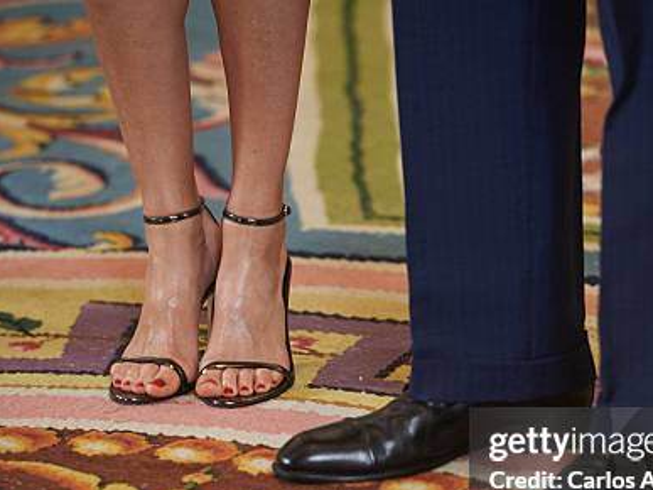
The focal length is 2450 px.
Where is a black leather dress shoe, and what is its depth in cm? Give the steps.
Pixel: (388, 441)
Edge pixels: (274, 468), (591, 394)
Size in pixels = sqrt((591 - 274)^2 + (468 - 394)^2) = 326 px
Physical size: about 29.4 cm
Depth = focal length * physical size / size in pixels = 2450 * 29.4 / 326 = 221.0 cm
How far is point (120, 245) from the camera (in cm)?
286.4
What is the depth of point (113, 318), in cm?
264.0
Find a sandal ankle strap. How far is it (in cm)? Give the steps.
Pixel: (255, 220)
Edge pixels: (223, 218), (289, 213)
Size in pixels = sqrt((289 - 223)^2 + (218 - 213)^2) = 66 px
Physical size: about 6.6 cm
Depth = focal length * physical size / size in pixels = 2450 * 6.6 / 66 = 245.0 cm
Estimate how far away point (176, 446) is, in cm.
229.0
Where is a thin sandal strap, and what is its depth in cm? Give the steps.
Pixel: (247, 365)
Edge pixels: (205, 364), (292, 370)
Size in pixels = sqrt((292 - 205)^2 + (370 - 364)^2) = 87 px
Physical size: about 8.7 cm
Depth = focal length * physical size / size in pixels = 2450 * 8.7 / 87 = 245.0 cm
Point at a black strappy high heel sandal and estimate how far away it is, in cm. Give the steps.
Pixel: (161, 360)
Edge pixels: (144, 402), (201, 198)
Size in pixels = sqrt((201 - 144)^2 + (402 - 198)^2) = 212 px
Physical size: about 20.7 cm
Depth = focal length * physical size / size in pixels = 2450 * 20.7 / 212 = 239.2 cm
